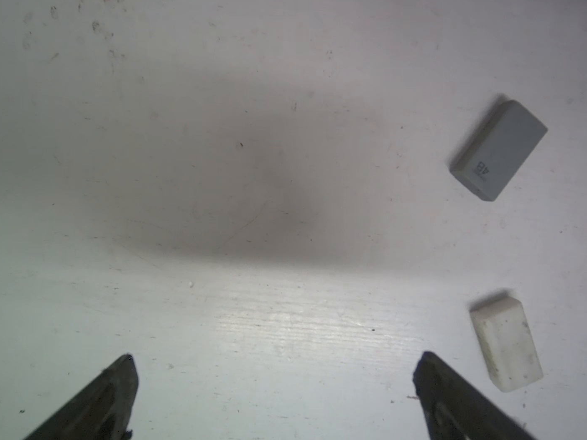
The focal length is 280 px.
**What distance is the point at (460,214) from the camera at? No need to be exact. Answer in a sentence.**
In camera coordinates, the point at (460,214) has a depth of 162mm.

**Could you estimate how far the point at (293,116) is from the camera? No need to be exact. Answer in a sentence.**
From the viewpoint of this photo, the point at (293,116) is 149mm away.

**Which is closer to the camera if you compare the point at (408,226) and the point at (474,425)? Answer in a sentence.**
Between the point at (408,226) and the point at (474,425), the one more in the foreground is the point at (474,425).

**I need the actual distance from the point at (505,406) to the point at (475,293), not the on-screen one. No need to be exact. Answer in a sentence.**
Taking depth into account, the point at (505,406) and the point at (475,293) are 69mm apart.

**the depth at the point at (512,144)? No need to be exact. Answer in a sentence.**
Measured from the camera, the point at (512,144) is 151mm away.

**Give me the range from the camera to the point at (505,406). No need to be exact. Answer in a sentence.**
The point at (505,406) lies at roughly 180mm from the camera.

